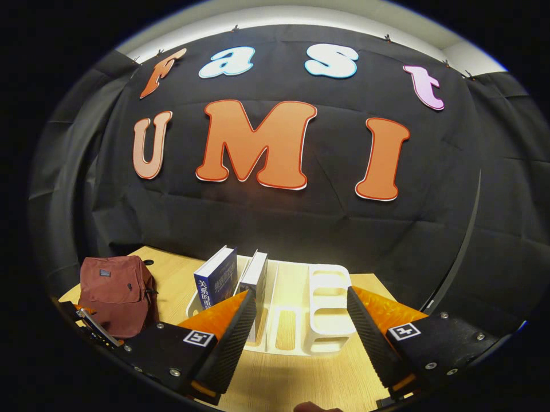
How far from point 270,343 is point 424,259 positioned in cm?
71.6

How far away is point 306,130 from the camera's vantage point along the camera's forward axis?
473mm

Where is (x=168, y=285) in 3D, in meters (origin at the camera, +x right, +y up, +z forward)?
(-0.377, -0.304, 0.505)

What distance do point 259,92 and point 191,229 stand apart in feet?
1.930

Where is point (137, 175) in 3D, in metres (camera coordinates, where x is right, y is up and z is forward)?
(-0.604, 0.155, 0.631)

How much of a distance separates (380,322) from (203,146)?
0.616m

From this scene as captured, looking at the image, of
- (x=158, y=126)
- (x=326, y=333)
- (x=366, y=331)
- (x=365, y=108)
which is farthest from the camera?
(x=158, y=126)

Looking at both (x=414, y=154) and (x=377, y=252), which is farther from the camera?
(x=377, y=252)

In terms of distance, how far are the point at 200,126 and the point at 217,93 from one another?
0.142 meters

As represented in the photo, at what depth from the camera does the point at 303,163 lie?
1.654 feet

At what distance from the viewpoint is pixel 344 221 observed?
22.17 inches

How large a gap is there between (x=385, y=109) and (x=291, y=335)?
30.72 inches

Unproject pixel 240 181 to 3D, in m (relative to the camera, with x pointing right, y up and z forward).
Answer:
(-0.104, 0.085, 0.550)

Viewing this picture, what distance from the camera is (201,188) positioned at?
0.583 metres

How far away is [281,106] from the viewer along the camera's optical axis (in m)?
0.464

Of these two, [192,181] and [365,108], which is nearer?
[365,108]

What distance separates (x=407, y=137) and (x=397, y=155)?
0.269ft

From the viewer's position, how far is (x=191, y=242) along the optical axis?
0.678 m

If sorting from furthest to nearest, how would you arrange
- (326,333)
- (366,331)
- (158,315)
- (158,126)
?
(158,126), (158,315), (326,333), (366,331)

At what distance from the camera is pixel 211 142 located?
0.523 meters

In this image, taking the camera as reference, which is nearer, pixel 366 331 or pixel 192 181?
pixel 366 331

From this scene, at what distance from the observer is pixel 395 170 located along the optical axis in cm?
46.9

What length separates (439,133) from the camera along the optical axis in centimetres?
39.8
